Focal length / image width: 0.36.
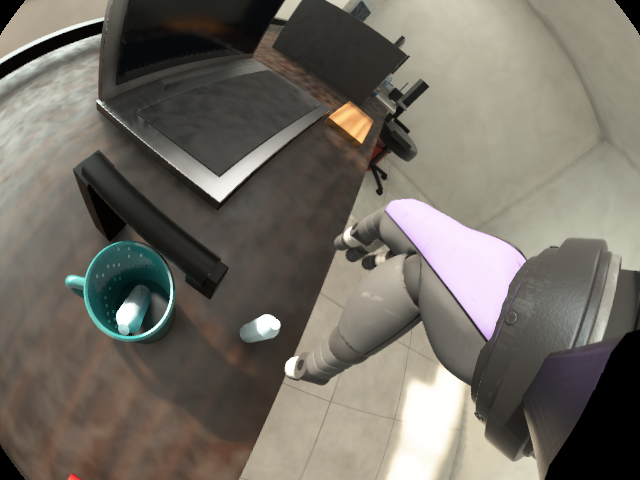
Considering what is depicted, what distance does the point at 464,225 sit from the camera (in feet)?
0.28

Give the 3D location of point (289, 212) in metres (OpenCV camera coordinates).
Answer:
(-0.053, -0.048, 0.392)

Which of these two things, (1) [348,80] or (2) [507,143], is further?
(2) [507,143]

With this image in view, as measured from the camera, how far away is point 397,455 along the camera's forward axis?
1064mm

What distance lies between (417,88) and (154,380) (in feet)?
7.30

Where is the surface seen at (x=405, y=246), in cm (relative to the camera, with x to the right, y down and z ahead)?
(3.6, 0.3, 9.1)

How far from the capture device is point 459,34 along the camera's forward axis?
1510mm

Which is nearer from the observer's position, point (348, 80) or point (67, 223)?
point (67, 223)

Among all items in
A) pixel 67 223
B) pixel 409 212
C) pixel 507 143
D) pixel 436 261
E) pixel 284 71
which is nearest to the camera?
pixel 436 261

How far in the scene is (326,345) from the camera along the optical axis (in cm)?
10.4

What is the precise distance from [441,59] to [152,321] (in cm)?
319.6

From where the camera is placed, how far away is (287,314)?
0.997 feet

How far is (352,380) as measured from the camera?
1228 millimetres

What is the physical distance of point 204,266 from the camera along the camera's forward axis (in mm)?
150

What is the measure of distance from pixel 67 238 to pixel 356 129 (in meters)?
0.77

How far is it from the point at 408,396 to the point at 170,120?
78.85 inches

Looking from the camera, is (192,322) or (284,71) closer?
(192,322)

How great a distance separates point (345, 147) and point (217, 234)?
470 millimetres

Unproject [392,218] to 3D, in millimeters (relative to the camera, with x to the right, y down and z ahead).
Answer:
(36, -11, 110)

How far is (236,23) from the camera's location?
366 mm

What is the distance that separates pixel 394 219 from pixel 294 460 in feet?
4.48

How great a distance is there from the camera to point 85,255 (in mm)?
175

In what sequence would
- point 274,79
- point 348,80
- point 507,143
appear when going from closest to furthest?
1. point 274,79
2. point 348,80
3. point 507,143
